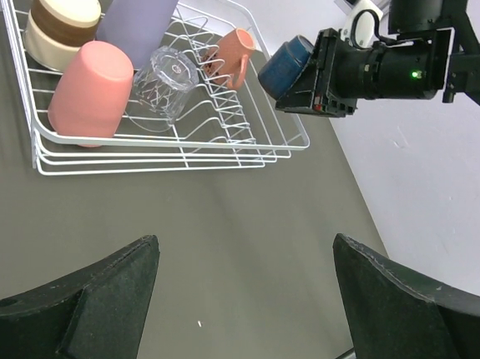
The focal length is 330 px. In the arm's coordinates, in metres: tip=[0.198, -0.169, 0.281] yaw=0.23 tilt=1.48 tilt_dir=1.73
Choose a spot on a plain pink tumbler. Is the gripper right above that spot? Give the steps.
Plain pink tumbler: at (91, 96)
Where the gripper would land: (85, 334)
Gap right in the image ≈ -0.078 m
Gap up in the image ≈ 0.198 m
Image right, in the arm's axes = (cos(yaw), sin(yaw)) = (cos(0.23), sin(0.23)) = (0.974, 0.228)
Image up, in the arm's axes = (-sin(yaw), cos(yaw)) = (-0.228, 0.974)
Move = gap right * image right + gap up * image up = -0.078 * (0.974, 0.228) + 0.198 * (-0.228, 0.974) = (-0.121, 0.175) m
New position = tip + move = (0.198, -0.169) + (-0.121, 0.175) = (0.077, 0.006) m
Length of the move = sqrt((-0.121)^2 + 0.175^2) = 0.213 m
Lined up (within 0.02 m)? 0.213 >= 0.02, so no
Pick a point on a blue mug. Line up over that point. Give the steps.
Blue mug: at (285, 66)
Where the gripper would land: (85, 334)
Gap right in the image ≈ 0.122 m
Gap up in the image ≈ 0.331 m
Image right, in the arm's axes = (cos(yaw), sin(yaw)) = (cos(0.23), sin(0.23)) = (0.974, 0.228)
Image up, in the arm's axes = (-sin(yaw), cos(yaw)) = (-0.228, 0.974)
Move = gap right * image right + gap up * image up = 0.122 * (0.974, 0.228) + 0.331 * (-0.228, 0.974) = (0.043, 0.350) m
New position = tip + move = (0.198, -0.169) + (0.043, 0.350) = (0.241, 0.181) m
Length of the move = sqrt(0.043^2 + 0.350^2) = 0.353 m
Lined up to begin with (within 0.02 m)? 0.353 >= 0.02, so no
